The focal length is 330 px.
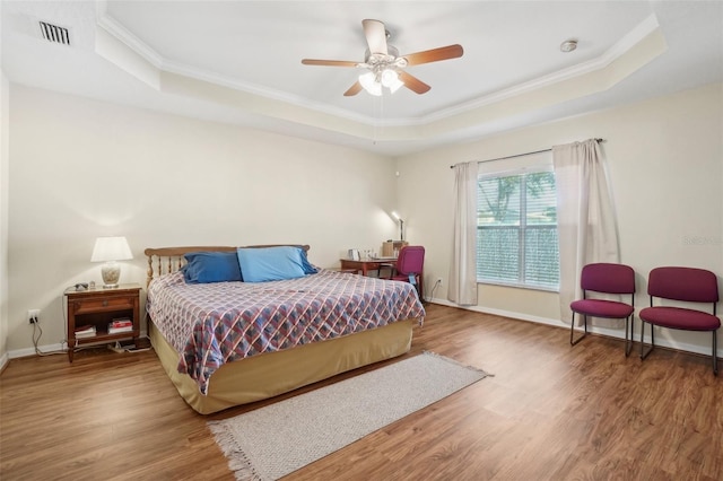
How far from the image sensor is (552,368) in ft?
9.34

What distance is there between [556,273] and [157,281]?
460 cm

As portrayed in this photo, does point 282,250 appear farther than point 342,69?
Yes

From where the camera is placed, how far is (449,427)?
1988 millimetres

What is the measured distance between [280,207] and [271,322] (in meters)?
2.61

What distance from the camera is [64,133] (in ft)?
10.6

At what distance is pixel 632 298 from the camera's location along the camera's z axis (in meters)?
3.48

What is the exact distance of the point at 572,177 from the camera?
3910mm

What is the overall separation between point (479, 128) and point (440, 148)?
1.06m

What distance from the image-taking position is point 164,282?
3258mm

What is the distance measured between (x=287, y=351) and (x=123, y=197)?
8.54 feet

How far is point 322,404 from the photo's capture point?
225 centimetres

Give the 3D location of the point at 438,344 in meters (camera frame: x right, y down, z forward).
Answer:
(0.81, 1.09, 3.47)

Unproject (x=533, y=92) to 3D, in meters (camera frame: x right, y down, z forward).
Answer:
(1.94, -1.68, 3.74)

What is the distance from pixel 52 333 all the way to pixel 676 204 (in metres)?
6.20

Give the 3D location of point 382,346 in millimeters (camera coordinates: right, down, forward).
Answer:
(189, 955, 2998)

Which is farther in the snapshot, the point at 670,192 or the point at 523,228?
the point at 523,228

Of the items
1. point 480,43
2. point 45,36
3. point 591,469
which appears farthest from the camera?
point 480,43

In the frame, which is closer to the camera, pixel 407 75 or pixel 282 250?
pixel 407 75

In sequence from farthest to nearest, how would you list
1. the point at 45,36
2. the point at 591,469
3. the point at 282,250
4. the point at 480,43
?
the point at 282,250
the point at 480,43
the point at 45,36
the point at 591,469

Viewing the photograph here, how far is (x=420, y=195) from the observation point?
18.7 feet

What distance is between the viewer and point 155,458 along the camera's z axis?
169 centimetres

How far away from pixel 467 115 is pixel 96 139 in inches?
167
